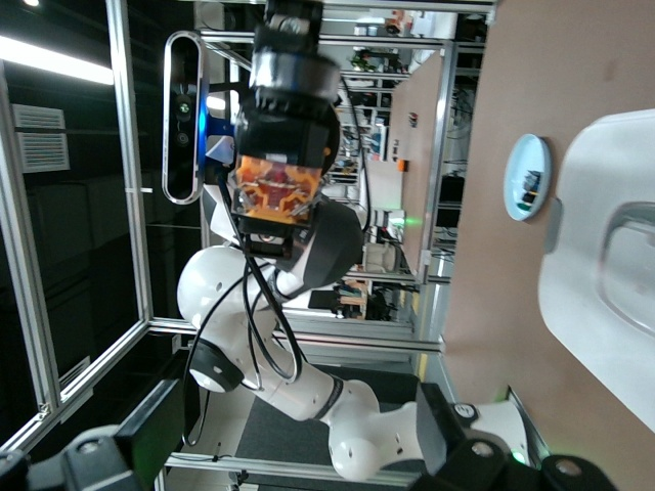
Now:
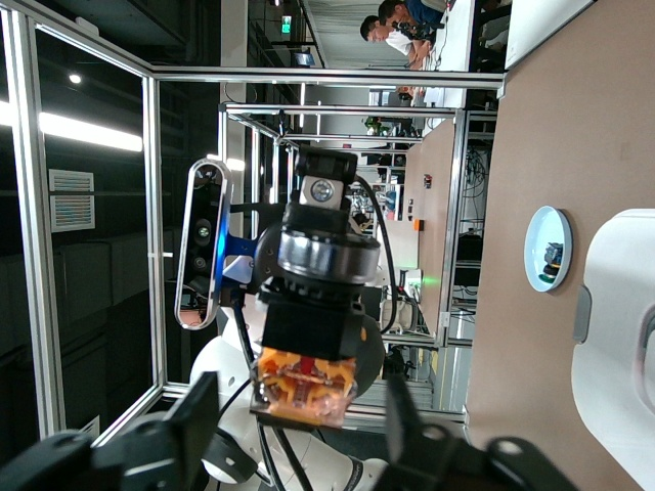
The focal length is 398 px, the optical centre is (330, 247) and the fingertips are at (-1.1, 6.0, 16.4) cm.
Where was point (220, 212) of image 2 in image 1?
[199, 86]
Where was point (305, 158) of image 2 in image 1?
[274, 4]
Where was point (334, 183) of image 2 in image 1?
[301, 20]
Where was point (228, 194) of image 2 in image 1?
[206, 74]
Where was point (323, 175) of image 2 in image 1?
[292, 15]
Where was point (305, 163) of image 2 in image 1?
[274, 8]
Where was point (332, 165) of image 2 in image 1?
[299, 9]
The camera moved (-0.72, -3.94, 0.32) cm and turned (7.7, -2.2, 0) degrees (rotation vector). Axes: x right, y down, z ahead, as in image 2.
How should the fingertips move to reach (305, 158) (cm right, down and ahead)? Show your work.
Same point in image 1: (274, 4)
Lens distortion: small
With the camera's turn undone = (274, 4) rotated by (-7.7, 2.2, 0) degrees = (293, 73)
Parallax in y = 73 − 158 = -85 px
Pixels from centre = 73 − 247 = -174 px
Depth = (focal length × move down − pixels from centre × move ahead) / parallax = (398 × (-3.94) − (-174) × 0.32) / (-85) = (-1568.12 − (-55.68)) / (-85) = -1512.44 / (-85) = 17.8 cm
Right of the camera = (x − centre x) × depth / focal length = (305 − 330) × 17.8 / 398 = -1.1 cm
Down from the camera = (y − centre y) × depth / focal length = (158 − 247) × 17.8 / 398 = -4.0 cm
Offset = (right, down, depth) − fingertips = (-1.1, -4.0, 17.8) − (-1.1, 6.0, 16.4) = (0.0, -10.0, 1.4) cm
Would the fingertips close on that exact spot? no
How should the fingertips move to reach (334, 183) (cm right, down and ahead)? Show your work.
Same point in image 1: (301, 20)
Lens distortion: small
With the camera's turn undone = (301, 20) rotated by (-7.7, 2.2, 0) degrees = (318, 87)
Parallax in y = 87 − 183 = -96 px
Pixels from centre = 87 − 247 = -160 px
Depth = (focal length × move down − pixels from centre × move ahead) / parallax = (398 × (-3.94) − (-160) × 0.32) / (-96) = (-1568.12 − (-51.2)) / (-96) = -1516.92 / (-96) = 15.8 cm
Right of the camera = (x − centre x) × depth / focal length = (334 − 330) × 15.8 / 398 = 0.2 cm
Down from the camera = (y − centre y) × depth / focal length = (183 − 247) × 15.8 / 398 = -2.5 cm
Offset = (right, down, depth) − fingertips = (0.2, -2.5, 15.8) − (-1.1, 6.0, 16.4) = (1.3, -8.5, -0.6) cm
Would the fingertips close on that exact spot? no
